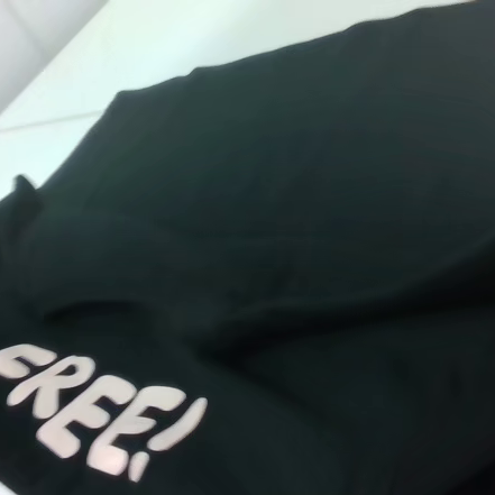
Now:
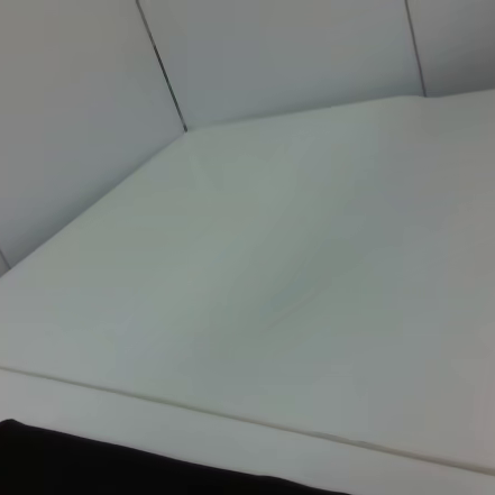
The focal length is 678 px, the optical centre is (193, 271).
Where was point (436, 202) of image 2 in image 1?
out of view
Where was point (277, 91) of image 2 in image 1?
out of view
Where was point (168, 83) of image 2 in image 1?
out of view
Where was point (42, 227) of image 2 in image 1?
[82, 19]
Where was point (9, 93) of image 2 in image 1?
out of view
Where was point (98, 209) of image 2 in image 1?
out of view
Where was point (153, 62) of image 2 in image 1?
out of view
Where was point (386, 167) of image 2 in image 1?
out of view
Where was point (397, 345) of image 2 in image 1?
out of view
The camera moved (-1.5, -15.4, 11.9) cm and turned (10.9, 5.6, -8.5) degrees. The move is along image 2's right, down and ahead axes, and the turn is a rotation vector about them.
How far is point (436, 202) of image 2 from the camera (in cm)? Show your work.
Same point in image 1: out of view, so can't triangulate
Estimated depth ≈ 64.9 cm
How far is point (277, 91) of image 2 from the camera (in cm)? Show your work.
Same point in image 1: out of view, so can't triangulate
Estimated depth ≈ 102.3 cm
